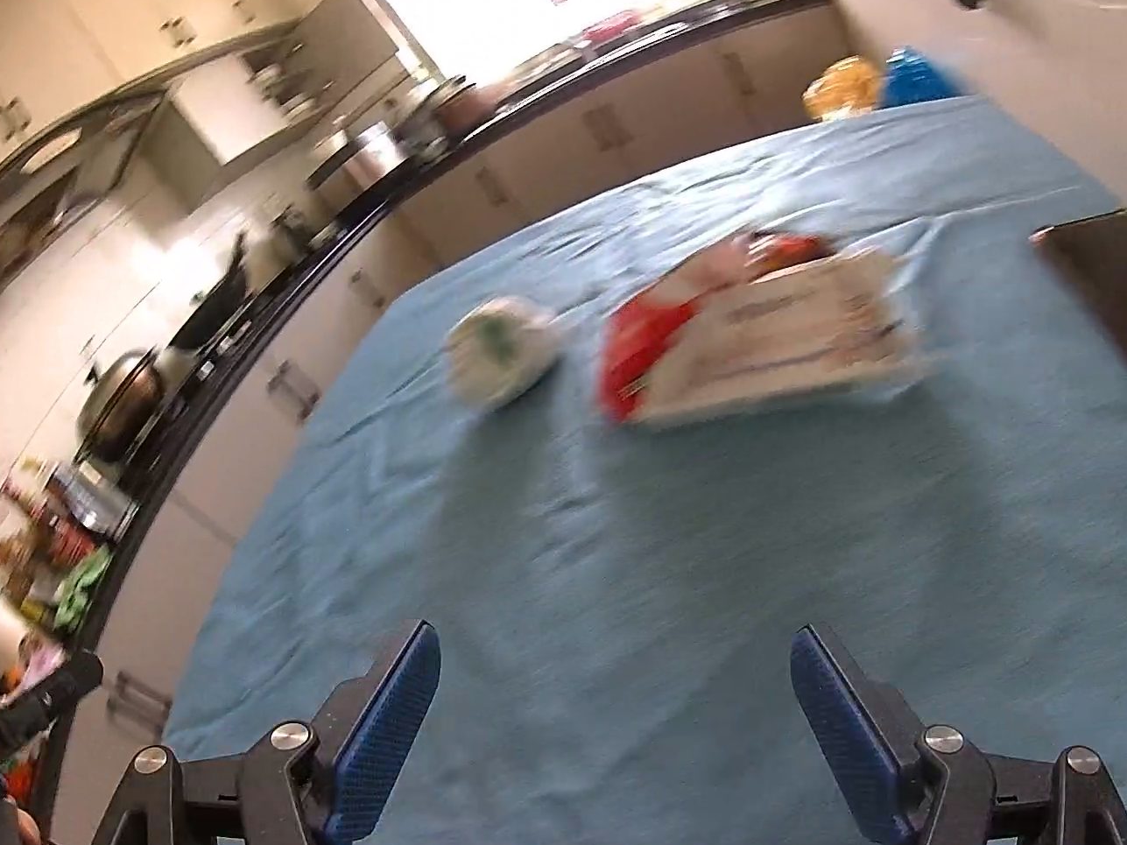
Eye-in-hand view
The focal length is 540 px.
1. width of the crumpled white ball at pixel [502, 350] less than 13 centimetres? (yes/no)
yes
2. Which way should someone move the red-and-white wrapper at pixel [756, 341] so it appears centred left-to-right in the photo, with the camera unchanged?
left
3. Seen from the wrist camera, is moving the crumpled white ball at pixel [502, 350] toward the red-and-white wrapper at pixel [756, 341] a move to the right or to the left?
right
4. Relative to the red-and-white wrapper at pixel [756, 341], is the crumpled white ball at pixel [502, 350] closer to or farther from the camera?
farther
